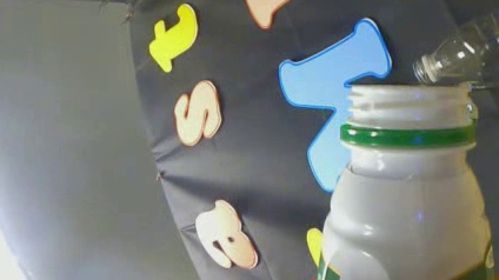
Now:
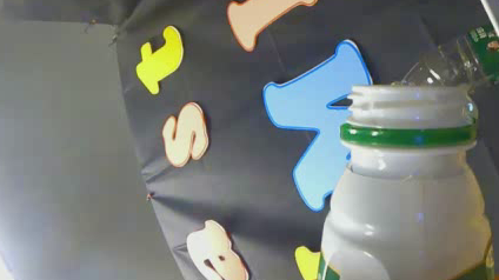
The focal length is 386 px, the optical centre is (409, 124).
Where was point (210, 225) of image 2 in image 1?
[220, 205]
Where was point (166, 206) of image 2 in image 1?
[176, 186]
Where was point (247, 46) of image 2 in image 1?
[264, 24]
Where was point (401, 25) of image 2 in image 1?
[422, 4]
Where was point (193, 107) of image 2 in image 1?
[206, 85]
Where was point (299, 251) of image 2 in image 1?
[311, 233]
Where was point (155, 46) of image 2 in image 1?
[169, 24]
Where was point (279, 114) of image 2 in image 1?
[294, 93]
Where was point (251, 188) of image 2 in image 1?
[263, 168]
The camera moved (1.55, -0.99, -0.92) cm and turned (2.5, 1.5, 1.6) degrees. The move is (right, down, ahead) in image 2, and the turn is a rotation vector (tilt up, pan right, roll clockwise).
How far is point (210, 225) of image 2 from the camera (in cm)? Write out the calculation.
Same point in image 1: (220, 205)
Lens distortion: too large to triangulate
Depth ~ 102.1 cm
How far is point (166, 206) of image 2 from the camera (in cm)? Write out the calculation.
Same point in image 1: (176, 186)
Lens distortion: too large to triangulate
Depth ~ 110.5 cm
